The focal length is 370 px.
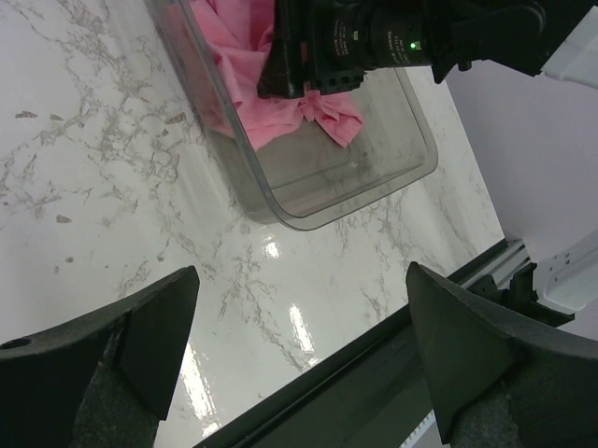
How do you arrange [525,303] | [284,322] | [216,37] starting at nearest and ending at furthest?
[216,37]
[284,322]
[525,303]

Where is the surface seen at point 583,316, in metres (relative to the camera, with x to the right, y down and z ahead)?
(0.584, 0.191, 0.757)

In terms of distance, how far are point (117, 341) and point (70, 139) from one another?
0.29 meters

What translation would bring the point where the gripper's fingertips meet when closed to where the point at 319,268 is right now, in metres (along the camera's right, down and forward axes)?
(0.020, 0.033, 0.295)

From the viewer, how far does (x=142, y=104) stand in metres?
0.36

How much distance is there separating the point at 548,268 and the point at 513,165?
393 mm

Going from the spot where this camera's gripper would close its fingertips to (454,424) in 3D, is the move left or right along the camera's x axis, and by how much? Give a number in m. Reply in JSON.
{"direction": "right", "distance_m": 0.044}

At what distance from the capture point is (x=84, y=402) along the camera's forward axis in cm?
7.2

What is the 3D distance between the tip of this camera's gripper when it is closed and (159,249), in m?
0.23

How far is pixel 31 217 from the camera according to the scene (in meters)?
0.28

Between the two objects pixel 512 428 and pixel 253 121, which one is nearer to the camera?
pixel 512 428

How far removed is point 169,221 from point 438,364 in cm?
29.3

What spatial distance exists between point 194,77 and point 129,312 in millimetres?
332

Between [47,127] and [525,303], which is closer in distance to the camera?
[47,127]

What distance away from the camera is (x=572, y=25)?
23.2 centimetres

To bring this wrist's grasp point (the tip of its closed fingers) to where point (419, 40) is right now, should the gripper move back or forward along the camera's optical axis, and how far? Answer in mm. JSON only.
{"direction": "forward", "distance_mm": 123}

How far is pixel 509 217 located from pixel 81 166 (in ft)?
2.75

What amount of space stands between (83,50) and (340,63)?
24.0 centimetres

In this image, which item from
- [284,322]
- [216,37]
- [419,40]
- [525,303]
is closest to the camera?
[419,40]

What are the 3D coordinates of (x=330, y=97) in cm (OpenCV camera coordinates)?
(3.5, -17.3, 49.3)

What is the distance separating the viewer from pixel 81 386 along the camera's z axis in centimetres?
7.1

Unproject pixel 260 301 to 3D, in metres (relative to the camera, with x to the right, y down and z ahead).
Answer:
(-0.046, 0.080, 0.386)

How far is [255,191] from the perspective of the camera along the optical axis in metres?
0.40

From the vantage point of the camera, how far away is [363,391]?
1.429ft

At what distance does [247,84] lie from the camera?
14.66 inches

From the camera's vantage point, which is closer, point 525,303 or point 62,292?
point 62,292

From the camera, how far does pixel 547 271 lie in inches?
18.90
